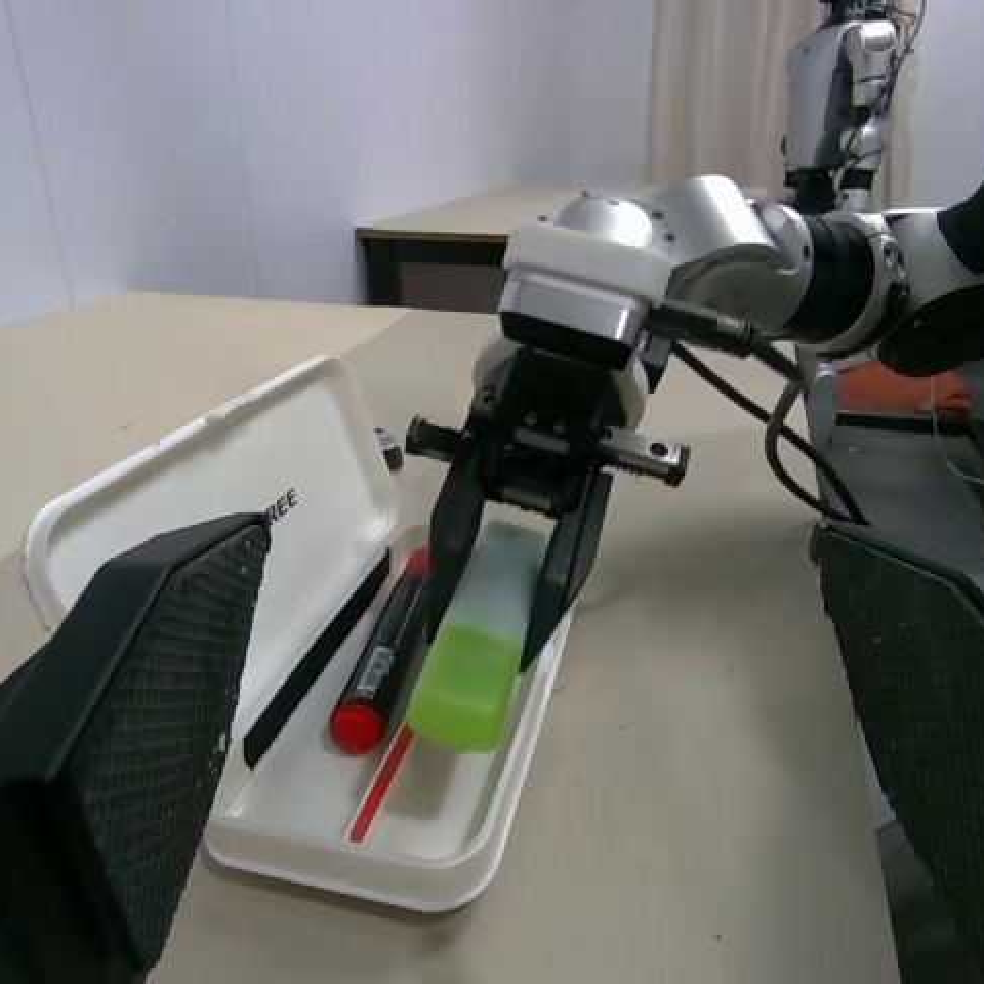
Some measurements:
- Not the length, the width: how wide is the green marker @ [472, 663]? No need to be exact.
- 0.03 m
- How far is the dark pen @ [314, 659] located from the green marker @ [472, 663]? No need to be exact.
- 0.07 m
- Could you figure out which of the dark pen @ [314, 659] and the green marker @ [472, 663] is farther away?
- The dark pen
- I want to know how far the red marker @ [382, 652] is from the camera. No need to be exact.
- 0.28 m
